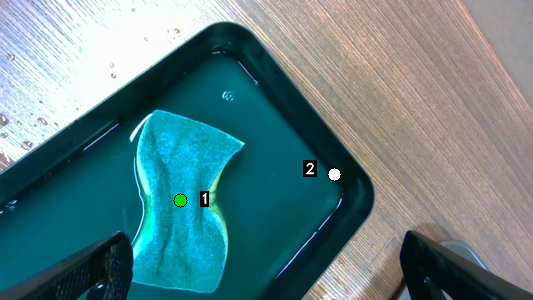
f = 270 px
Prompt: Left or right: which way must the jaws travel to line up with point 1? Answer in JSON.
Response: {"value": "left"}

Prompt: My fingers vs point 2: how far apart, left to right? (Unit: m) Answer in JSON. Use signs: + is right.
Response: {"right_m": 0.061}

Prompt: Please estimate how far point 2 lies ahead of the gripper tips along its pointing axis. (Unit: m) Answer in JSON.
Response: {"value_m": 0.138}

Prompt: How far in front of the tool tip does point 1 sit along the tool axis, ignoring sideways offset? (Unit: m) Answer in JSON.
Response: {"value_m": 0.073}

